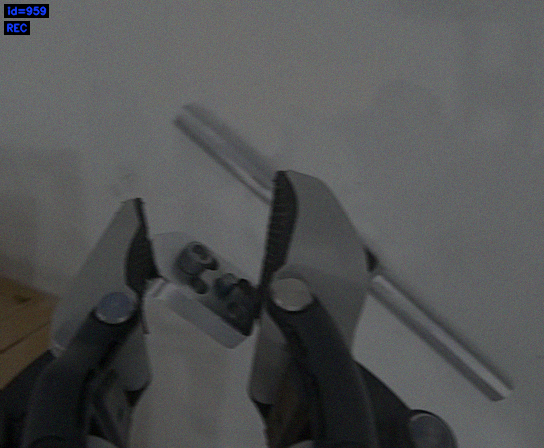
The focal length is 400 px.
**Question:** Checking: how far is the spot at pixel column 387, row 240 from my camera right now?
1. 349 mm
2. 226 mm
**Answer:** 2

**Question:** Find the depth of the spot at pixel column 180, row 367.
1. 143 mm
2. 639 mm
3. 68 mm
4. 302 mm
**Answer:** 4

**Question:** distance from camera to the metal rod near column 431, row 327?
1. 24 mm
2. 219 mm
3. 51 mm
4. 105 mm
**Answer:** 2

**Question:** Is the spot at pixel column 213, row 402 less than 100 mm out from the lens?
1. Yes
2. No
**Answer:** 2

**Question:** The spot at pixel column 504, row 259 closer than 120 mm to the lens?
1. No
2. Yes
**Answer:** 1

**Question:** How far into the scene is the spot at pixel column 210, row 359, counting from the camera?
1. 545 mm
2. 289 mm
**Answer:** 2

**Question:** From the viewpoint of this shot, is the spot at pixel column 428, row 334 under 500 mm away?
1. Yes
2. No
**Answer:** 1

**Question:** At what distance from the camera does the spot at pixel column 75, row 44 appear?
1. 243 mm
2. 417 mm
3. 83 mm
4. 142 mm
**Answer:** 1

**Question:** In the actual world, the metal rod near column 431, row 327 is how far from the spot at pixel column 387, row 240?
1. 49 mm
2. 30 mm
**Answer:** 1

